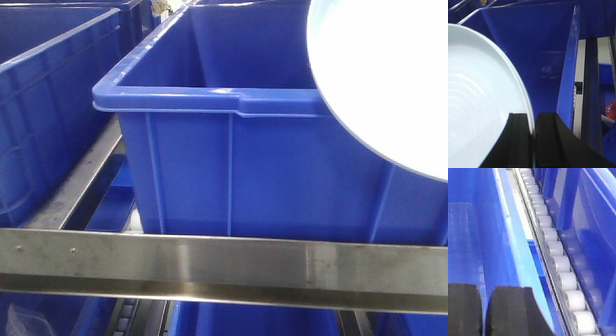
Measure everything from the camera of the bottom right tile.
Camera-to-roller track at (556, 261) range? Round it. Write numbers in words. Fifty-six centimetres
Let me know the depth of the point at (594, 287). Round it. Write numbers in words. Forty-eight centimetres
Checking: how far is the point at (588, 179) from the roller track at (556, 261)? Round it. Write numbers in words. Fifteen centimetres
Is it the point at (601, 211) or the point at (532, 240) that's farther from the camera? The point at (532, 240)
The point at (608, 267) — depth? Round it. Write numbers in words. Forty-two centimetres
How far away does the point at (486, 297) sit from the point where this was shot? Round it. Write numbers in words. Forty-five centimetres
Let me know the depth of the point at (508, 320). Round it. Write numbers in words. Ten centimetres
